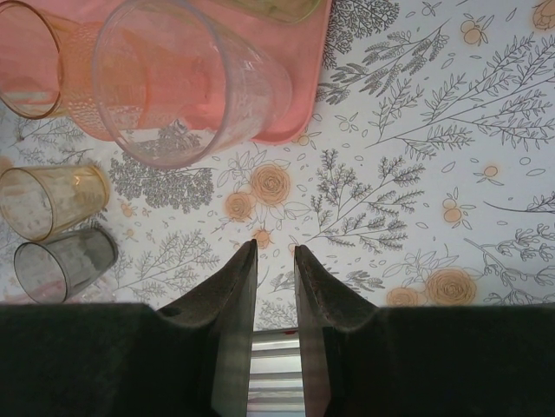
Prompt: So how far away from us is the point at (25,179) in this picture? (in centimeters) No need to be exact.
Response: 32 cm.

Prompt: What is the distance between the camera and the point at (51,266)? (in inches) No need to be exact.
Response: 13 in.

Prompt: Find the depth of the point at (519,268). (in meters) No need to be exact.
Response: 0.27 m.

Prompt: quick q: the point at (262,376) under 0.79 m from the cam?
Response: Yes.

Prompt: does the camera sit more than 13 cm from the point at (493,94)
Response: Yes.

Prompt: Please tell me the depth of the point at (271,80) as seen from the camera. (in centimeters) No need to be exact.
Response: 22 cm.

